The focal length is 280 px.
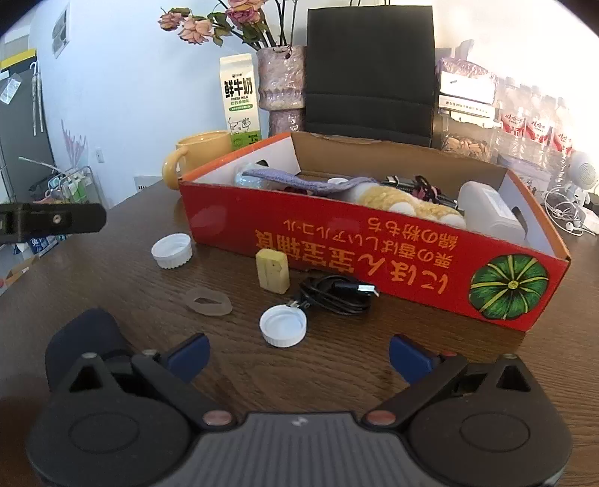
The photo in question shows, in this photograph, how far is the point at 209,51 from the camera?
1.997 ft

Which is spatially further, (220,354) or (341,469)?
(220,354)

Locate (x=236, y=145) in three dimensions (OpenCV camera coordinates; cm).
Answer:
(-14.2, -27.5, 56.3)

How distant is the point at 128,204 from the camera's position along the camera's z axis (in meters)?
0.404

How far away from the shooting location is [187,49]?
2.058 ft

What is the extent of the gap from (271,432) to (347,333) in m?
0.134

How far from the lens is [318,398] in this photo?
0.475 feet

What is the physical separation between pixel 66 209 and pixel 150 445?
146 millimetres

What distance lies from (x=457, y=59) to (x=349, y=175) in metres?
0.292

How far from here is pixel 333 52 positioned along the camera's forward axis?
41.3 cm

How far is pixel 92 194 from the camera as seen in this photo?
1.369 meters

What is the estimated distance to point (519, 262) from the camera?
0.137 m

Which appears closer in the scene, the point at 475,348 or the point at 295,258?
the point at 475,348

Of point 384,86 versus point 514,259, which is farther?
point 384,86

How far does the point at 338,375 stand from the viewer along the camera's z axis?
15.5 centimetres

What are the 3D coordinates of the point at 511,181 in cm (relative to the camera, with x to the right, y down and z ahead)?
(25.8, -10.8, 25.6)

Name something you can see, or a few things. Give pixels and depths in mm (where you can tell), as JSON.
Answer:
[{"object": "small yellow block", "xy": [271, 270], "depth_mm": 204}, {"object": "purple cloth", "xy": [295, 182], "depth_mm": 221}, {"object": "red cardboard box", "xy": [374, 258], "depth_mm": 190}, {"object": "clear plastic ring", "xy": [207, 301]}, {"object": "dark wooden desk", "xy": [374, 359], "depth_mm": 162}, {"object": "white container", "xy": [490, 213], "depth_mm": 179}]

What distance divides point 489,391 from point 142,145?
4.300 feet
